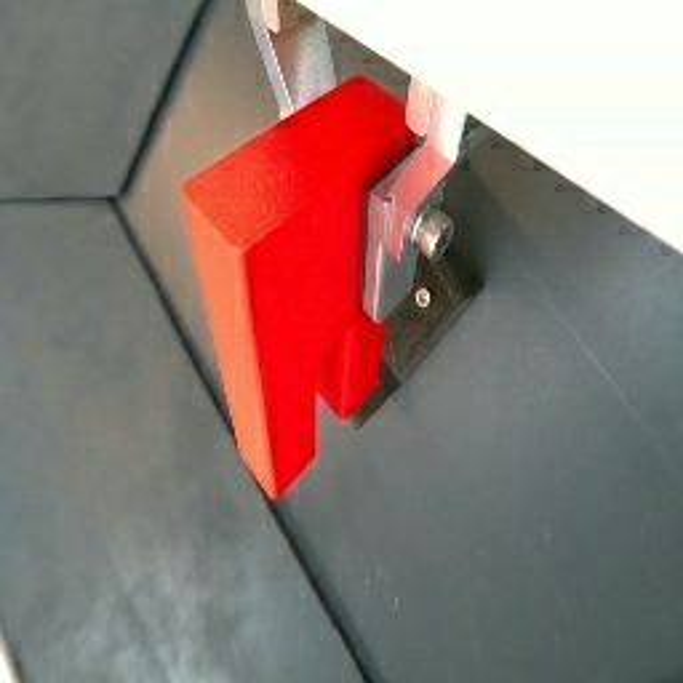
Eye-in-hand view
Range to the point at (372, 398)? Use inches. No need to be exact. 11 in
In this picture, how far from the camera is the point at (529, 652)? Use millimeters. 282 mm
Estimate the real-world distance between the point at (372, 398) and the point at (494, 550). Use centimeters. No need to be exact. 12 cm
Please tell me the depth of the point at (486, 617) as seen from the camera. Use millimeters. 293 mm
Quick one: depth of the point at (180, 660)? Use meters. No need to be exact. 0.32 m
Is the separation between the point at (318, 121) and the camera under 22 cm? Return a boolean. true
